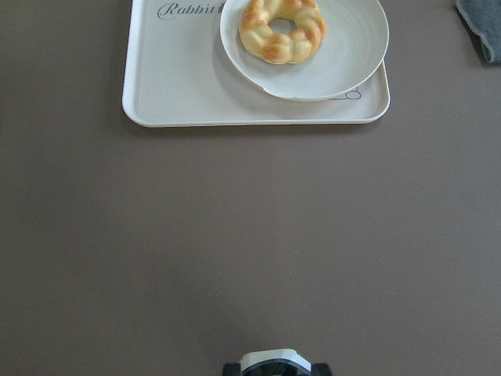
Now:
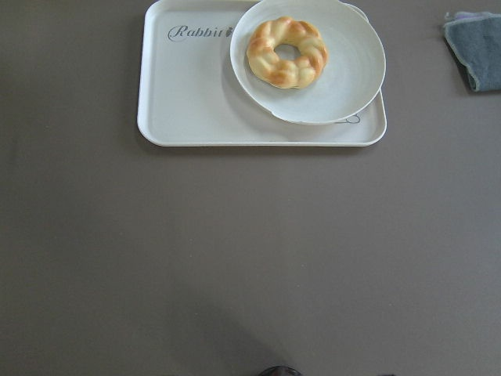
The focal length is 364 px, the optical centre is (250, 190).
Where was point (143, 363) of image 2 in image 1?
[124, 354]
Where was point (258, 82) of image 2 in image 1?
[251, 59]
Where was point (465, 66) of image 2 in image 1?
[478, 36]
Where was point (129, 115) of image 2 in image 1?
[116, 96]
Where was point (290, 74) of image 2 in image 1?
[284, 47]
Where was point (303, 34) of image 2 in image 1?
[299, 5]
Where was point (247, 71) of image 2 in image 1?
[239, 47]
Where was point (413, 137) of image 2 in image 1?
[420, 113]
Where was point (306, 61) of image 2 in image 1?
[301, 34]
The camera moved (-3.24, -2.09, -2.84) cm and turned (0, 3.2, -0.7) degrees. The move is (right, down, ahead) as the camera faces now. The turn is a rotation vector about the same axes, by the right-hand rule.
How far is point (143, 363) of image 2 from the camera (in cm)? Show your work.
Same point in image 1: (124, 354)
Lens distortion: small
Without the rotation = (124, 354) rotated by (0, -3.2, 0.7) degrees = (99, 356)
Parallax in x = 99 - 143 = -44 px
Pixels from centre = 99 - 250 = -151 px
Depth = (focal length * move right - pixels from centre * move ahead) / parallax = (364 * (-3.24) - (-151) * (-2.84)) / (-44) = (-1179.36 - 428.84) / (-44) = -1608.2 / (-44) = 36.6 cm
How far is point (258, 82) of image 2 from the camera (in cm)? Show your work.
Same point in image 1: (251, 59)
Lens distortion: small
Without the rotation = (251, 59) rotated by (0, -3.2, 0.7) degrees = (232, 59)
Parallax in x = 232 - 258 = -26 px
Pixels from centre = 232 - 250 = -18 px
Depth = (focal length * move right - pixels from centre * move ahead) / parallax = (364 * (-3.24) - (-18) * (-2.84)) / (-26) = (-1179.36 - 51.12) / (-26) = -1230.48 / (-26) = 47.3 cm
